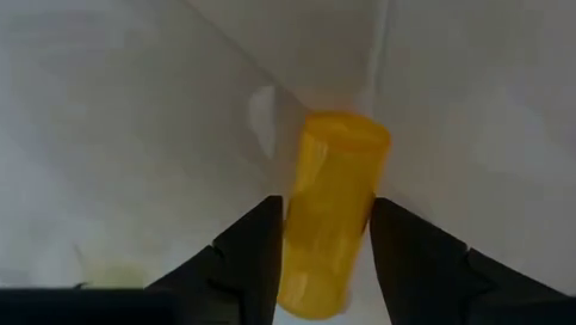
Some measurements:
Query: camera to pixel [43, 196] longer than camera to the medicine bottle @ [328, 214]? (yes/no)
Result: yes
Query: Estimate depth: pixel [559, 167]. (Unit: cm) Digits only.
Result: 12.6
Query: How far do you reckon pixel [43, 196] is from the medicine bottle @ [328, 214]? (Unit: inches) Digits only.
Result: 4.1
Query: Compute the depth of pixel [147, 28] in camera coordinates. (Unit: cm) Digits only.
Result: 10.9
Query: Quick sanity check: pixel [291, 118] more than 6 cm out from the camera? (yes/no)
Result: yes
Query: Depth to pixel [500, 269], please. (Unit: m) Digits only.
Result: 0.065
